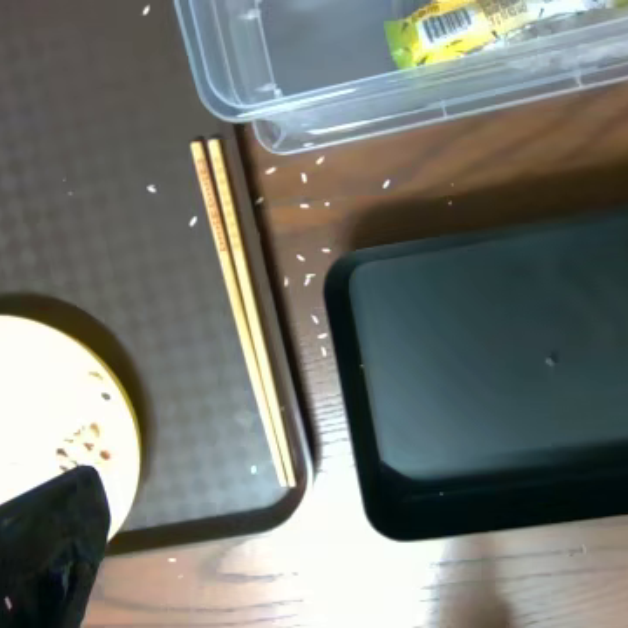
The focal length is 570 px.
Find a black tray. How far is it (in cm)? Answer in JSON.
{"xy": [571, 363], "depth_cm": 36.9}
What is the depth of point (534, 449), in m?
0.38
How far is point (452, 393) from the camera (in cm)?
37.8
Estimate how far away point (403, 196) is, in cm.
36.6
